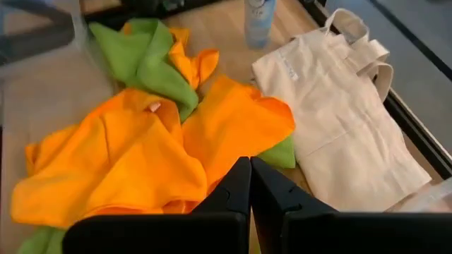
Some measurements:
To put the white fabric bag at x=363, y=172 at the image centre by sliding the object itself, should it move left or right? left
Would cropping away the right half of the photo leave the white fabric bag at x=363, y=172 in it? no
